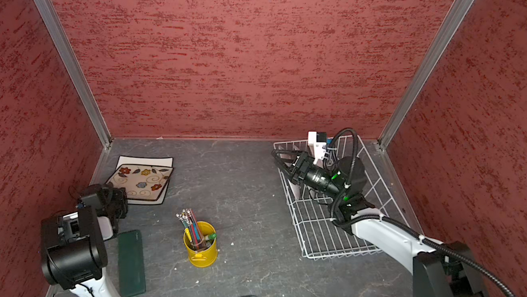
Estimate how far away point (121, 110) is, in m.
1.173
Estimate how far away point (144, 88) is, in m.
1.084
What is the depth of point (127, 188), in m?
1.027
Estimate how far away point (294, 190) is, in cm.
94.0
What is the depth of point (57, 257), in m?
0.496
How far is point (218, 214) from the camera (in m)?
1.016
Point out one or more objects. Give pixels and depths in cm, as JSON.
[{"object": "coloured pencils bundle", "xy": [197, 239], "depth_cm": 84.2}, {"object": "yellow pencil cup", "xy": [204, 257], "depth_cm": 82.7}]
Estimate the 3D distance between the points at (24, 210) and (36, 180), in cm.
9.7
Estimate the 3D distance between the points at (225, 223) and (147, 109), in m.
0.558
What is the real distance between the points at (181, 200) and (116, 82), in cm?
49.5
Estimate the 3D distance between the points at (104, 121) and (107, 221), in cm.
62.6
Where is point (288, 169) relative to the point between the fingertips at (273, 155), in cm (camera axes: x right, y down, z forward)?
2.6, 3.7, -7.7
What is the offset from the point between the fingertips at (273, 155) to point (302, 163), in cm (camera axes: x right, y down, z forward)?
6.0, 2.4, -7.6
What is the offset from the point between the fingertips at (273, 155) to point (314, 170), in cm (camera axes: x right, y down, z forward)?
9.4, 3.9, -5.6
